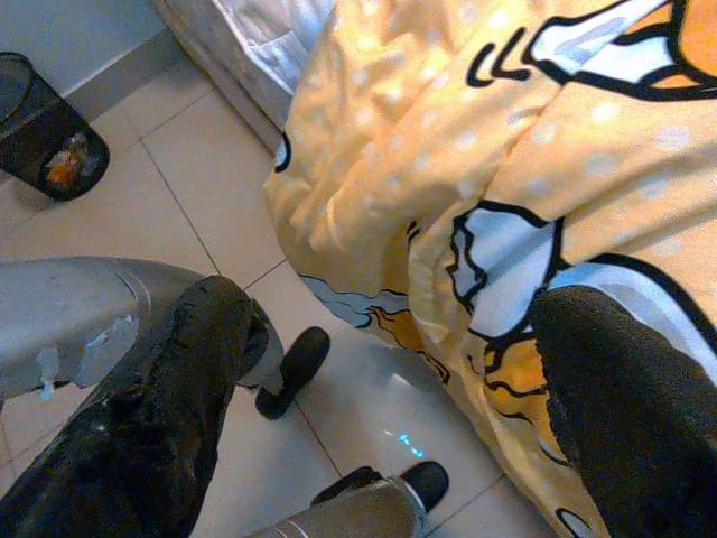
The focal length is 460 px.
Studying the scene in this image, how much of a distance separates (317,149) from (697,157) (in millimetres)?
244

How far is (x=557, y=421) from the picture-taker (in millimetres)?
92

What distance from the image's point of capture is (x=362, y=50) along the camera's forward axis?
0.30 metres

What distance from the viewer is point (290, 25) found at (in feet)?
1.28

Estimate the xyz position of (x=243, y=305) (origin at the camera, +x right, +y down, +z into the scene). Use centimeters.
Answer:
(-2.5, 0.9, 10.0)

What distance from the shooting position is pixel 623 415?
0.07 metres

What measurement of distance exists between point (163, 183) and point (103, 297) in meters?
0.80

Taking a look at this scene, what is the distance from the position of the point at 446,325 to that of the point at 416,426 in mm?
429

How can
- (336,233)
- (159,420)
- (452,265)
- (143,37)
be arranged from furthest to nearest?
(143,37), (336,233), (452,265), (159,420)

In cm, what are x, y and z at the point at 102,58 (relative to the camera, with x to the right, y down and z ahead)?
(-59.2, -48.4, 104.5)

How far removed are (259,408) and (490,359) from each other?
582 millimetres

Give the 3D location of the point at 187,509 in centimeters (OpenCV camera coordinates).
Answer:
(-2.5, 3.6, 6.5)

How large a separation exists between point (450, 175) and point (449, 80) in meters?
0.06

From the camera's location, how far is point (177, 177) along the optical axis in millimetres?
1048

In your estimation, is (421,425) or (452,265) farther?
(421,425)

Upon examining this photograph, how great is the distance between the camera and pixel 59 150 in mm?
1026

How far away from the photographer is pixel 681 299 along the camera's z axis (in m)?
0.20

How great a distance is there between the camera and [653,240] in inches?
7.84

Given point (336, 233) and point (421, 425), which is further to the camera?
point (421, 425)

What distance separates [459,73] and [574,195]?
0.10 m

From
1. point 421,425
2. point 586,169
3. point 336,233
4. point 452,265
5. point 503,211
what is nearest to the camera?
point 586,169

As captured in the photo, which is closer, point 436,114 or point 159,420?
point 159,420

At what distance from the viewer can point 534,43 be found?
227 millimetres
